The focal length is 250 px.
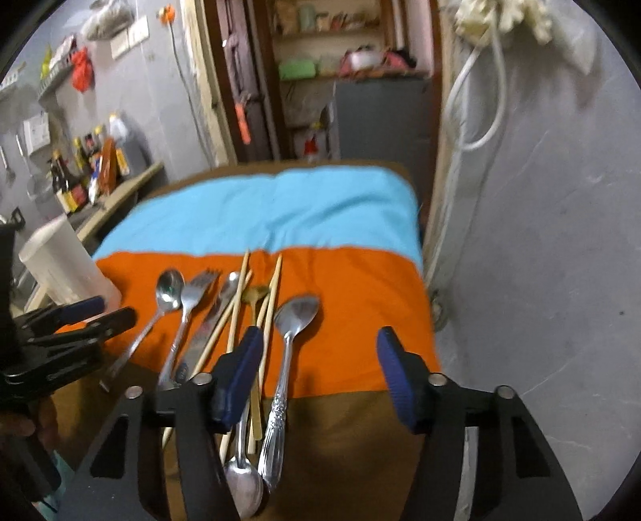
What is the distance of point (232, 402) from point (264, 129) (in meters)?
1.468

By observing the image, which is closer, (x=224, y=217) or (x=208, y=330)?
(x=208, y=330)

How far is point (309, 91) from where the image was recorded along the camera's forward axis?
1.525 meters

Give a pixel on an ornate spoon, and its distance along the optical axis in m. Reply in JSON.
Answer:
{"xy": [299, 313], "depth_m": 0.197}

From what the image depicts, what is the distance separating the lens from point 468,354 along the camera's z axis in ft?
2.545

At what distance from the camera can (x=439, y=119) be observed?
60.1 cm

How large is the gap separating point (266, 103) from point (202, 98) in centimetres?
82.9

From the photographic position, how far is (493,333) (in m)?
0.610

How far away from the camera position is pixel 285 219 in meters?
0.294

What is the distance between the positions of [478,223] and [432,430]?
85.8cm

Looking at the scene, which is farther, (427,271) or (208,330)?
(427,271)

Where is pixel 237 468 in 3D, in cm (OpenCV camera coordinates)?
(-5.1, 12.7, 11.1)

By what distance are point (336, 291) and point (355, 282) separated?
0.065 feet

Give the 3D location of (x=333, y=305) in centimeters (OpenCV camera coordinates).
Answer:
(1.3, 3.3, 21.3)

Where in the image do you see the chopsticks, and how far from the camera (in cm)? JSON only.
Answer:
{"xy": [232, 333], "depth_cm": 19.0}

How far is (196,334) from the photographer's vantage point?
0.642 feet

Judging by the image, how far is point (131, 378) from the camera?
0.162 m

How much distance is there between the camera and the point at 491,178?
576 millimetres
